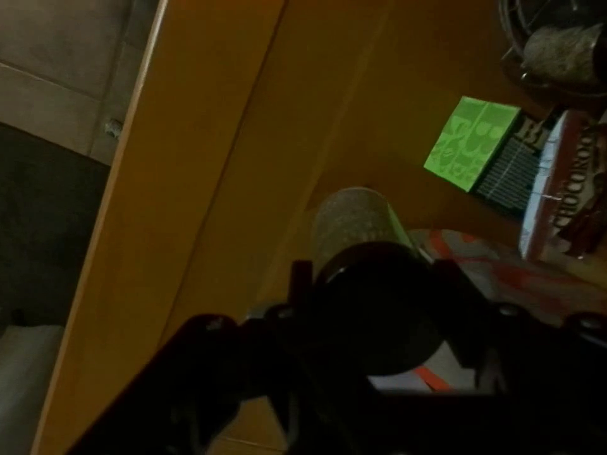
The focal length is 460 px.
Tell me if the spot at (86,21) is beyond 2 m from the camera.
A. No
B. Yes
A
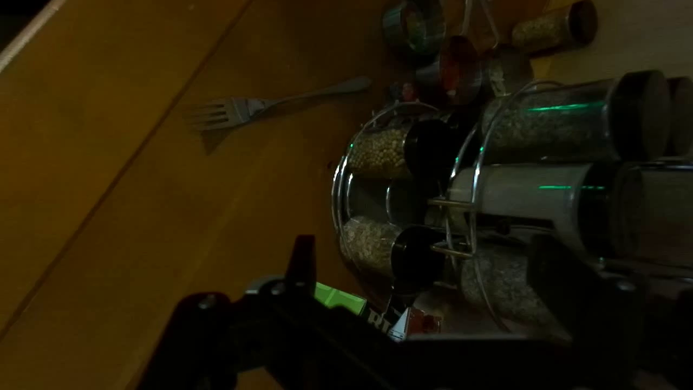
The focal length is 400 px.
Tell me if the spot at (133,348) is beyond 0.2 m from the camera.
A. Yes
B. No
A
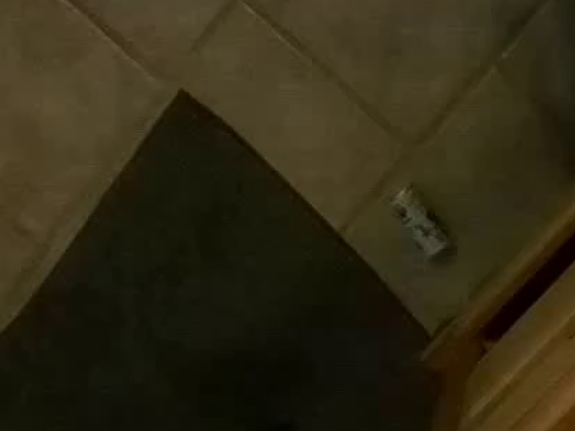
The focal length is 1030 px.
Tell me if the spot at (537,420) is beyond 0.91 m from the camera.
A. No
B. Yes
A
